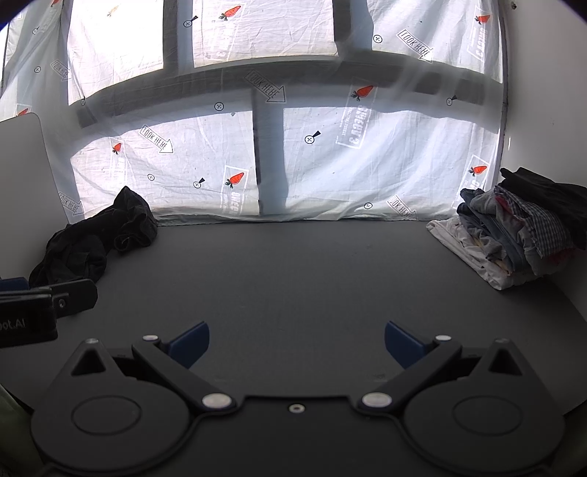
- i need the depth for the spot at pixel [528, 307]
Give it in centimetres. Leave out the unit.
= 47.4
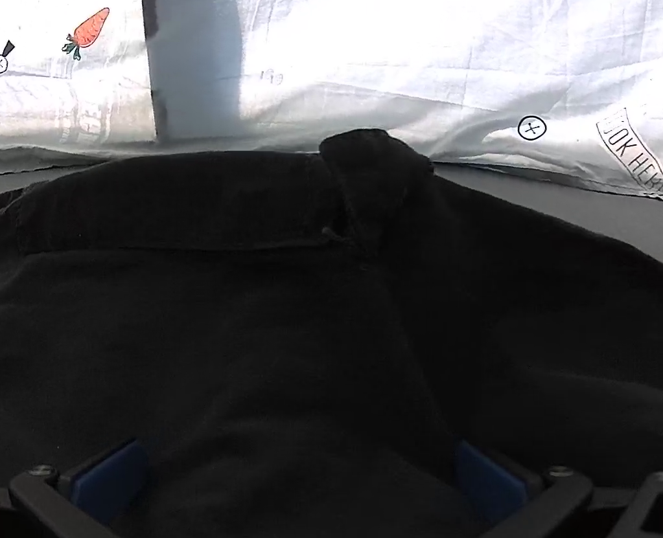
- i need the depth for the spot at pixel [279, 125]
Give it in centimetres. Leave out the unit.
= 43.3
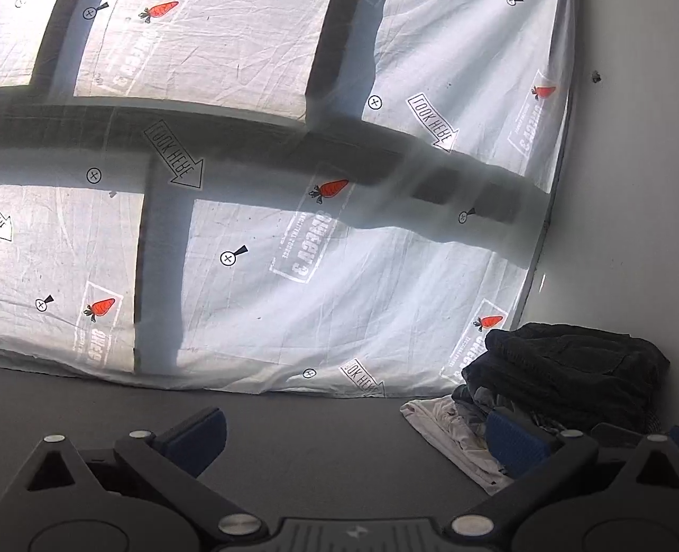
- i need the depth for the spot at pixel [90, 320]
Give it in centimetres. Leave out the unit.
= 62.6
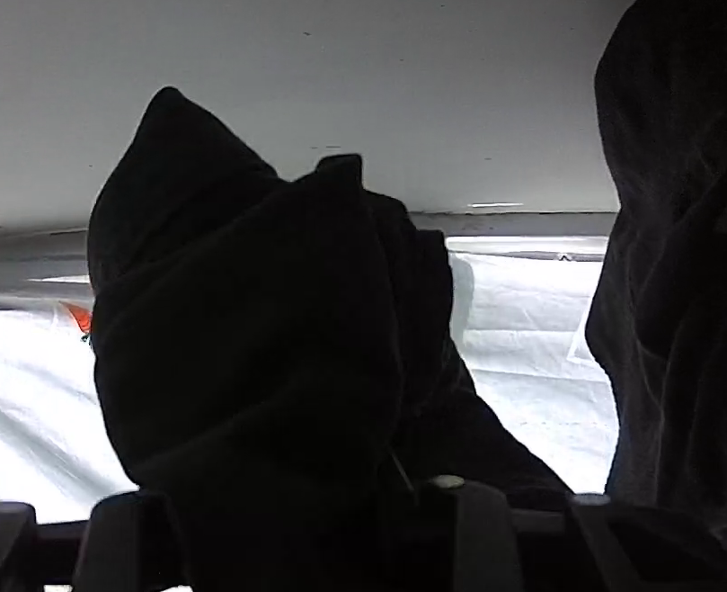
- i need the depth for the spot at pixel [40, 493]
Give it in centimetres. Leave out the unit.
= 72.4
